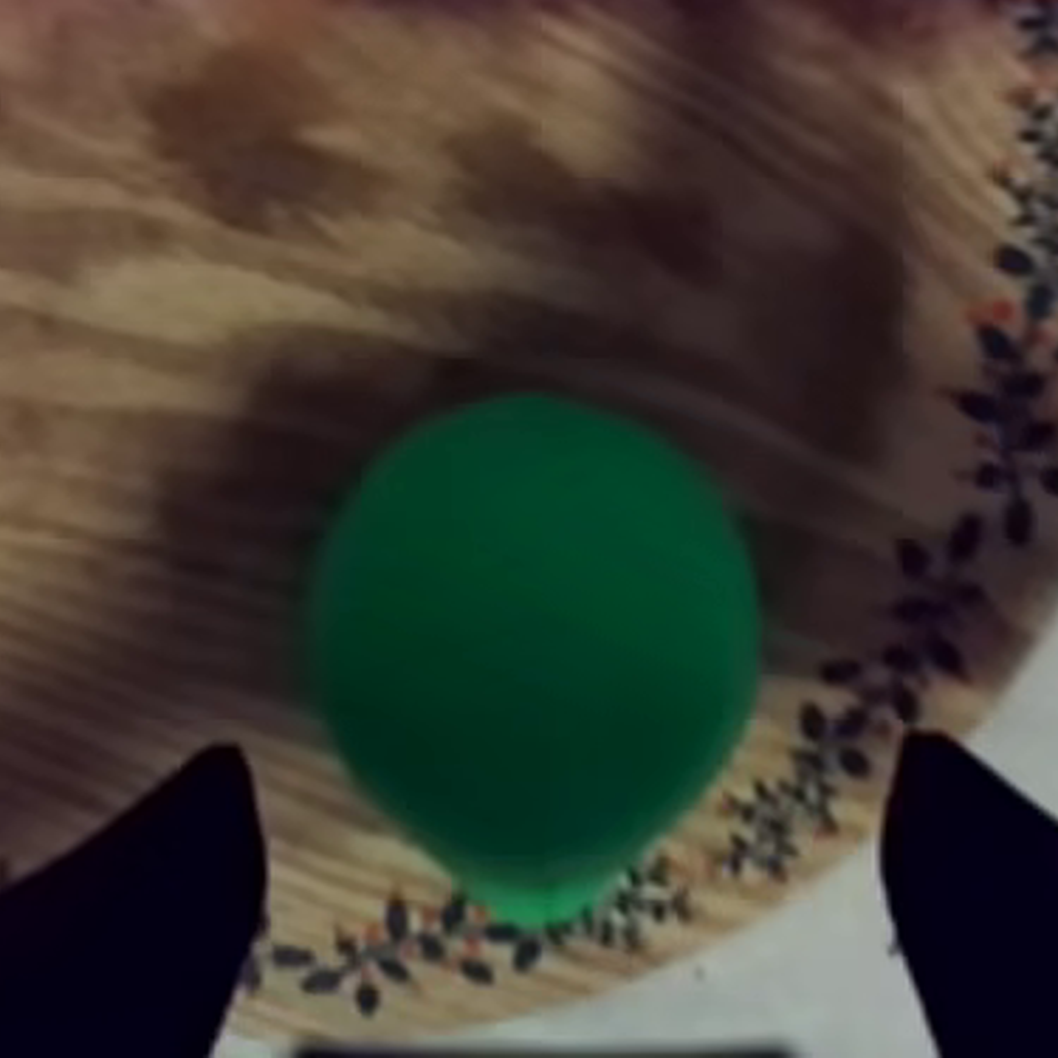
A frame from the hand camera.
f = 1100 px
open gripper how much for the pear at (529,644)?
5.8 centimetres.

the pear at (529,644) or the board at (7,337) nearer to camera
The pear.

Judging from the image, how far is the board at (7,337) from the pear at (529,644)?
10.1 centimetres.

